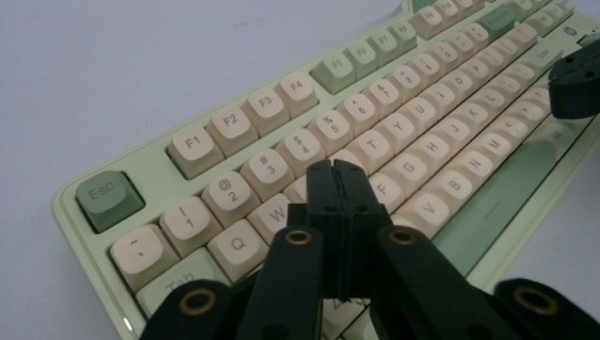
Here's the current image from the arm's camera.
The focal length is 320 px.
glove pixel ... Glove not visible.
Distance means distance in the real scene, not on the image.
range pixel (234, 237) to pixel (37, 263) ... 4 in.
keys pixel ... (397, 150)
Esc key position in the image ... (106, 196)
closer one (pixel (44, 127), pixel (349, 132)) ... Pixel (349, 132).
